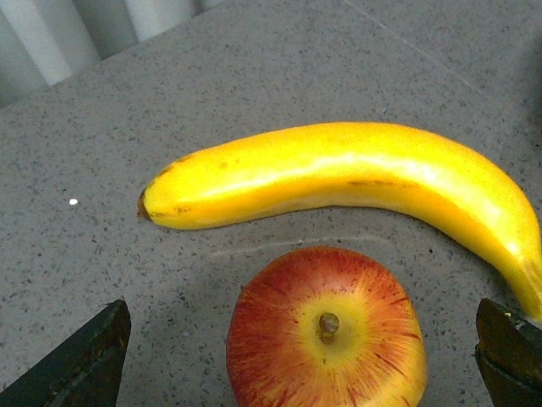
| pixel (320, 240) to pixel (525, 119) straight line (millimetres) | 151 |
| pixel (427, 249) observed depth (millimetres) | 207 |
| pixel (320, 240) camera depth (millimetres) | 212 |
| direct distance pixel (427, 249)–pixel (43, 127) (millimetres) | 242 |
